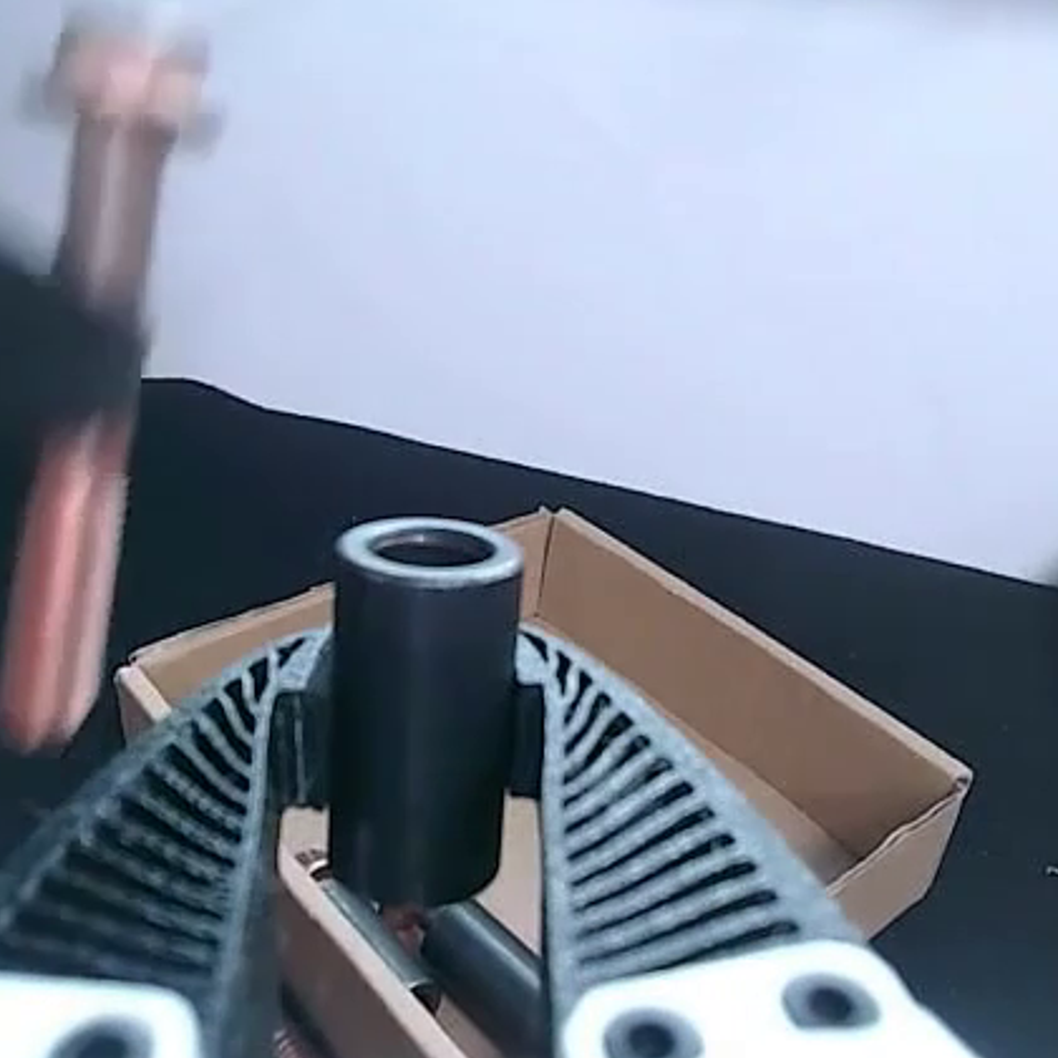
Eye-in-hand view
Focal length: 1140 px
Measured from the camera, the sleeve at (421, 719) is 0.118m away.
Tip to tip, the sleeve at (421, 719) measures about 0.042m.
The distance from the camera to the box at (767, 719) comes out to 0.335m.
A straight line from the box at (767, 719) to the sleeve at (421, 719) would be 0.242m long.
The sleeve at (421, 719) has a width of 0.020m.
